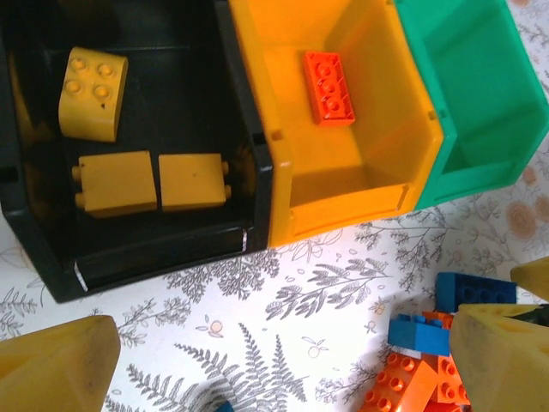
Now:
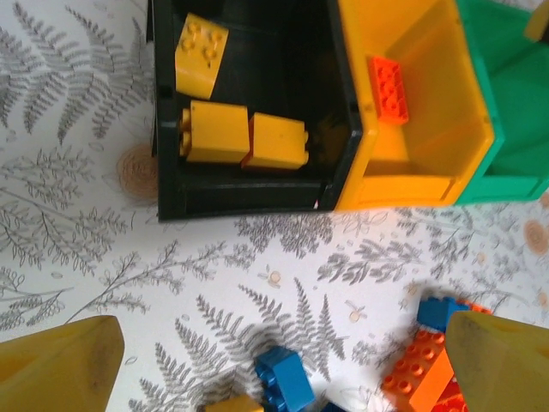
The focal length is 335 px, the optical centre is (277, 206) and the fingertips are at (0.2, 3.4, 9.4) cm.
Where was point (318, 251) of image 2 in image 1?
[264, 287]
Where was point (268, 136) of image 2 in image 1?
[178, 178]
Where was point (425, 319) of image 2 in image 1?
[397, 339]
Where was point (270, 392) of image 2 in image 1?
out of view
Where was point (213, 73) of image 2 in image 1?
[109, 112]
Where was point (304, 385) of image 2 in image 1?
out of view
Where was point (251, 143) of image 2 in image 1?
[158, 191]
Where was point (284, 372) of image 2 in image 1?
out of view
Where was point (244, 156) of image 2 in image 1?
[158, 203]
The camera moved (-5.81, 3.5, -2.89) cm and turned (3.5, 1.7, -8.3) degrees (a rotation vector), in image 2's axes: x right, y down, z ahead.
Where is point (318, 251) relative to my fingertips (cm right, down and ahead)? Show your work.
In image 1: (264, 287)
Lens distortion: small
Corrected for the turn = (264, 287) rotated by (-3.5, -1.7, 8.3) degrees = (240, 306)
Parallax in x = 240 - 318 = -78 px
Pixels from centre = 240 - 277 = -37 px
Depth = (focal length * move right - pixels from centre * move ahead) / parallax = (335 * (-5.81) - (-37) * (-2.89)) / (-78) = (-1946.35 - 106.93) / (-78) = -2053.28 / (-78) = 26.3 cm
Right of the camera = (x - centre x) * depth / focal length = (318 - 277) * 26.3 / 335 = 3.2 cm
Down from the camera = (y - centre y) * depth / focal length = (251 - 206) * 26.3 / 335 = 3.5 cm
Offset = (right, down, depth) - fingertips = (3.2, 3.5, 26.3) - (0.2, 3.4, 9.4) = (3.0, 0.1, 16.9) cm
Between the fingers? no
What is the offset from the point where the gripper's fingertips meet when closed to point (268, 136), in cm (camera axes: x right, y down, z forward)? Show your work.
In image 1: (178, 178)
Lens distortion: small
Corrected for the turn = (178, 178) rotated by (-3.5, -1.7, 8.3) degrees = (171, 184)
Parallax in x = 171 - 268 = -97 px
Pixels from centre = 171 - 277 = -106 px
Depth = (focal length * move right - pixels from centre * move ahead) / parallax = (335 * (-5.81) - (-106) * (-2.89)) / (-97) = (-1946.35 - 306.34) / (-97) = -2252.69 / (-97) = 23.2 cm
Right of the camera = (x - centre x) * depth / focal length = (268 - 277) * 23.2 / 335 = -0.6 cm
Down from the camera = (y - centre y) * depth / focal length = (136 - 206) * 23.2 / 335 = -4.8 cm
Offset = (right, down, depth) - fingertips = (-0.6, -4.8, 23.2) - (0.2, 3.4, 9.4) = (-0.8, -8.2, 13.8) cm
Between the fingers? no
